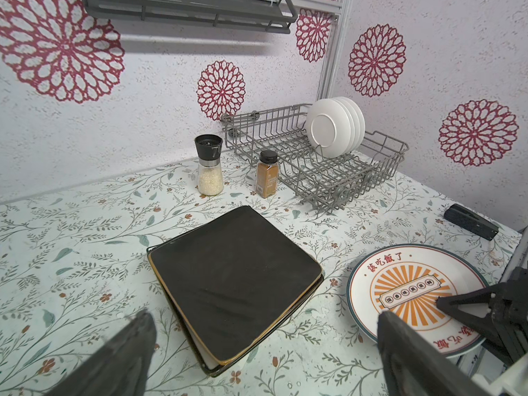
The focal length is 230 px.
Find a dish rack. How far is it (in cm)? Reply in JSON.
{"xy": [265, 124], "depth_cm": 89.2}
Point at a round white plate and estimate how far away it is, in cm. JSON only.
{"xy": [327, 121], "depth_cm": 73.7}
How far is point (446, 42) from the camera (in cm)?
65.3
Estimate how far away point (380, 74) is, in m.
0.81
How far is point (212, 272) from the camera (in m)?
0.35
